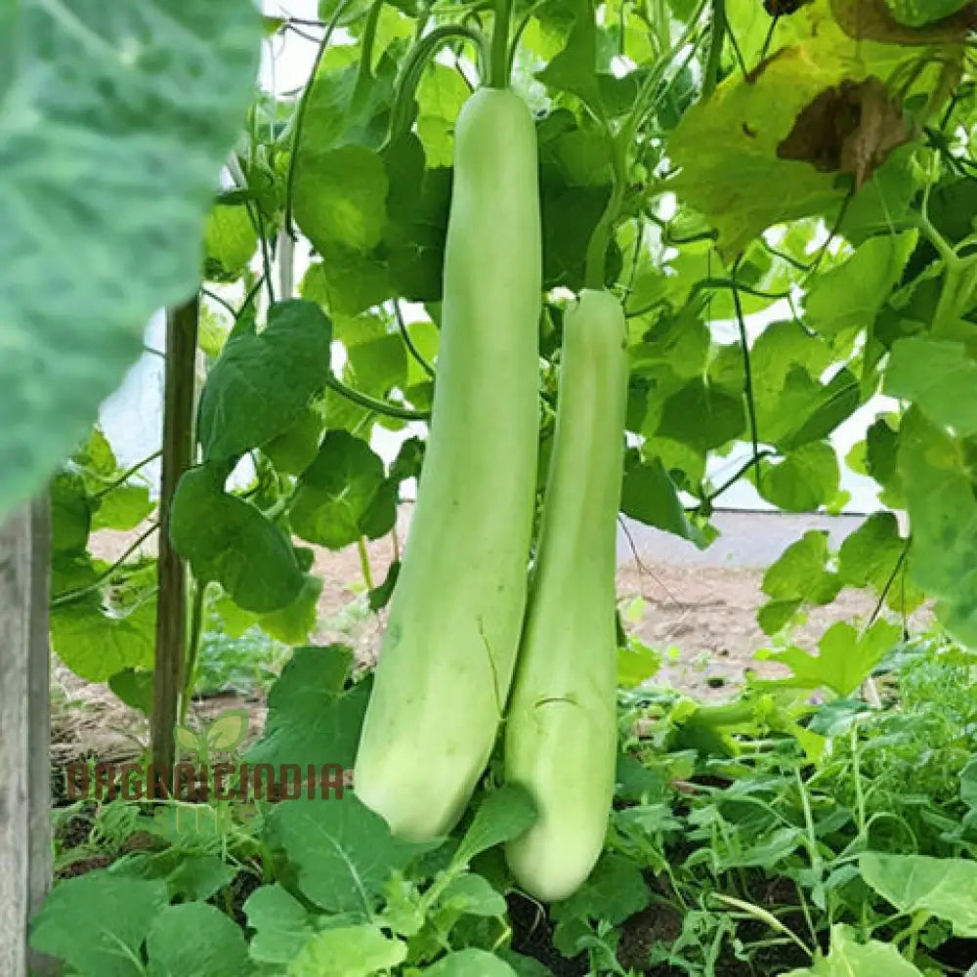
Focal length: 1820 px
Question: Of point 861,94 and point 154,277, which lies nearer to the camera?
Answer: Point 154,277.

Question: Does the long pale green gourd located at 465,493 or point 245,58 sit farther from the camera?
Answer: The long pale green gourd located at 465,493.

Question: Range to the large green leaf located at 264,380 (meters)?
Answer: 1.43 metres.

Question: How far back from the lens is point 580,536 (meters)?
Answer: 1.45 metres.

